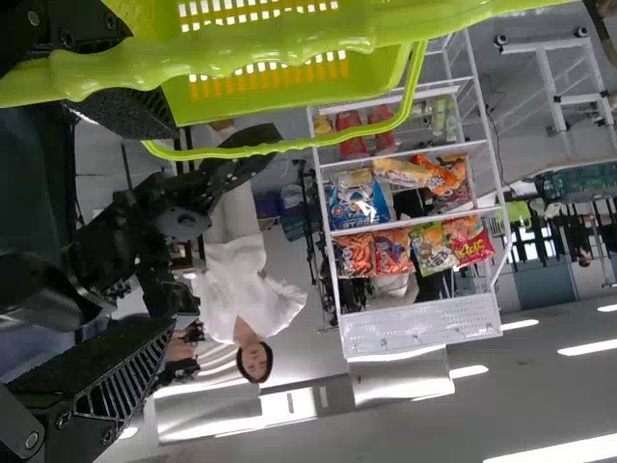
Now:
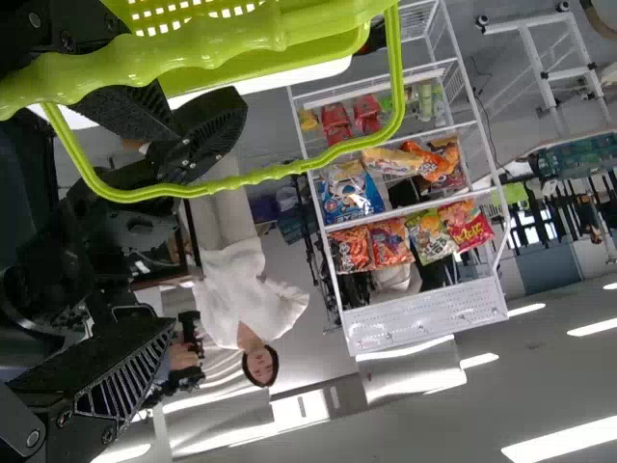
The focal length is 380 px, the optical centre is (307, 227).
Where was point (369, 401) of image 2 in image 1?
[357, 403]
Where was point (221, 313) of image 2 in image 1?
[220, 307]
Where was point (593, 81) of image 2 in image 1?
[604, 108]
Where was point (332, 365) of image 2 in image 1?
[322, 363]
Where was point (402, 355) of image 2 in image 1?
[392, 360]
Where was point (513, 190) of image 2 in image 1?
[516, 206]
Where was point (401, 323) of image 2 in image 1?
[397, 331]
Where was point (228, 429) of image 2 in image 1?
[216, 419]
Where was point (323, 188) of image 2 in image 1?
[332, 193]
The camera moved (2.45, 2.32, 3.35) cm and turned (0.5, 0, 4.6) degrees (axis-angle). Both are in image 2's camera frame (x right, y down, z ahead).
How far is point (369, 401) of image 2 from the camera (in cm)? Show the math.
Same point in image 1: (357, 403)
Lens distortion: small
With the camera's turn undone = (357, 403) rotated by (-0.5, 0, -4.6) degrees = (371, 402)
Disparity in x = 371 - 369 = 2 px, too small to triangulate
Depth by eye ≈ 364.6 cm
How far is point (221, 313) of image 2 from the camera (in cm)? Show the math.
Same point in image 1: (220, 307)
Lens distortion: small
With the camera's turn undone = (220, 307) rotated by (-0.5, 0, -4.6) degrees = (227, 317)
Disparity in x = 227 - 221 = 6 px, too small to triangulate
Depth by eye ≈ 204.4 cm
